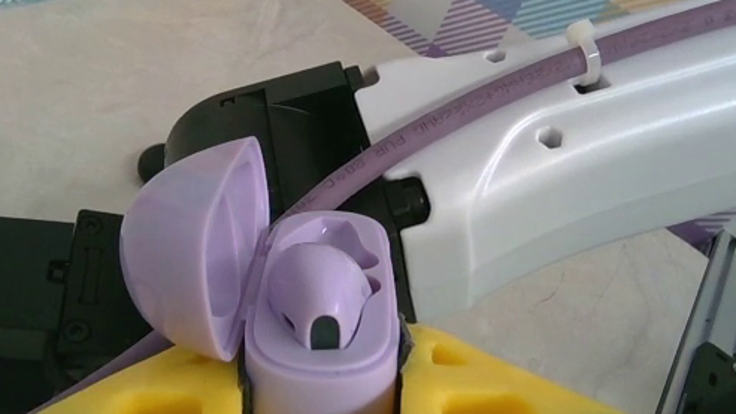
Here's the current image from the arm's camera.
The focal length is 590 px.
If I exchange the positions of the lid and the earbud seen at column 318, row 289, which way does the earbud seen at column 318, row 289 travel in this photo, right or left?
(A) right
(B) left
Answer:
B
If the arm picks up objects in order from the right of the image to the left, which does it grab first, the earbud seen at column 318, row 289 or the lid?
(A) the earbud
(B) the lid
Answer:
A
